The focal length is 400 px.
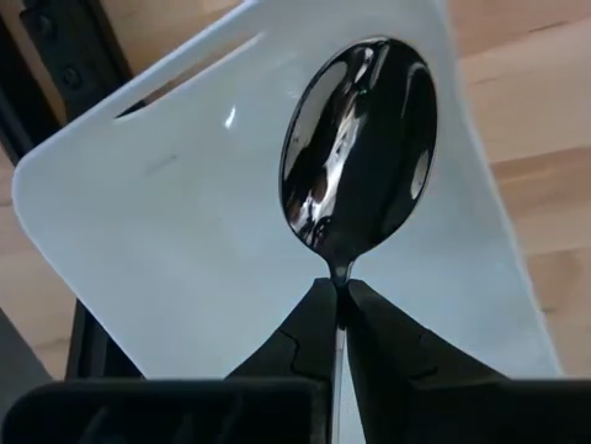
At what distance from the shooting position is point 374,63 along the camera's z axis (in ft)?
0.298

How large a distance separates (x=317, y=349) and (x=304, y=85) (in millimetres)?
130

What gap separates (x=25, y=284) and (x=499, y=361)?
31.8 cm

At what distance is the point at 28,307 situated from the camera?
30.2 cm

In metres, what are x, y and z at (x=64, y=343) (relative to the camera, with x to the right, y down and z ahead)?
(-0.179, 0.094, 0.311)

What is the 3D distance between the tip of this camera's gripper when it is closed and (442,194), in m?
0.093

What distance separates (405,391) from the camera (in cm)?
5.9

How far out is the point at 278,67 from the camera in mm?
168

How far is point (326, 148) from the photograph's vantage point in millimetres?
96

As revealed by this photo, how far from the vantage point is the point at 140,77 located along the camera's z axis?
0.180 metres

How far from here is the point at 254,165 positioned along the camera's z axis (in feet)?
0.635

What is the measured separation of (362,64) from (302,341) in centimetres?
6.2

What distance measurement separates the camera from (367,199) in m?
0.097

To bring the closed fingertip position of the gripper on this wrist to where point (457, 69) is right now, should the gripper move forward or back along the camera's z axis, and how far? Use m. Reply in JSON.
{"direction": "forward", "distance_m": 0.044}

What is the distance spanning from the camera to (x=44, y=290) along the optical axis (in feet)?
0.941

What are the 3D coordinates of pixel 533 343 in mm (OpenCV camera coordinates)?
(125, 63, 204)

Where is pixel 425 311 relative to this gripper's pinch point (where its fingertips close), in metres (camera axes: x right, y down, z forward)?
(0.057, 0.027, 0.101)

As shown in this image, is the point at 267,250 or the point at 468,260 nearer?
the point at 468,260

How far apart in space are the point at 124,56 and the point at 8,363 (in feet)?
5.936

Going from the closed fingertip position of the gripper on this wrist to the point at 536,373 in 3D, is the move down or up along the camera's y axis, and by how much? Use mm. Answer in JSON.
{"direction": "down", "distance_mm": 62}

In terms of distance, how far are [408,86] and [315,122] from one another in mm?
23

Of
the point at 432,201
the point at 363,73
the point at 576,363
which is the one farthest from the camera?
the point at 576,363

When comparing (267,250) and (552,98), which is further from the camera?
(267,250)

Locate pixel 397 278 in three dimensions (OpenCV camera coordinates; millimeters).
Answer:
(52, 29, 204)

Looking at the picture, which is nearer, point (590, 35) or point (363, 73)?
point (363, 73)

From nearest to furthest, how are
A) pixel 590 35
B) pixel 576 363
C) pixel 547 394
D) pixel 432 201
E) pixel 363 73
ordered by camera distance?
pixel 547 394 → pixel 363 73 → pixel 590 35 → pixel 432 201 → pixel 576 363
